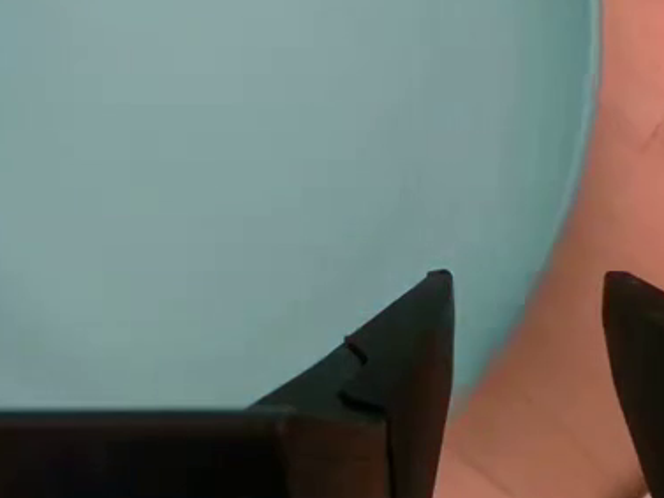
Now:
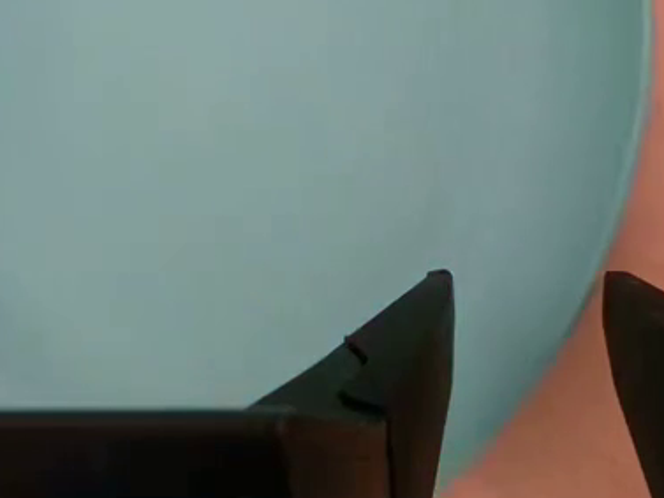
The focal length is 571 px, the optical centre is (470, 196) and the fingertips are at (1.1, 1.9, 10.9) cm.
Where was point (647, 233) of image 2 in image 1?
[603, 225]
